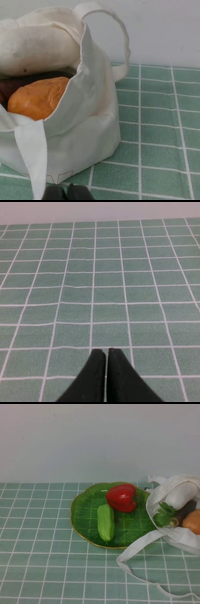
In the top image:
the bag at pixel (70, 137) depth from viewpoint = 12.6 in.
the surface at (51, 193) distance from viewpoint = 4.4 in.
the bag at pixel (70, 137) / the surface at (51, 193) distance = 8.2 in.
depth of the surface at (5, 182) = 13.1 in.
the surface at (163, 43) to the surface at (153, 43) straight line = 0.6 in.
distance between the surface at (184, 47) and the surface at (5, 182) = 14.7 in.
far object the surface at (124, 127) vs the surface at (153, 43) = The surface at (153, 43).
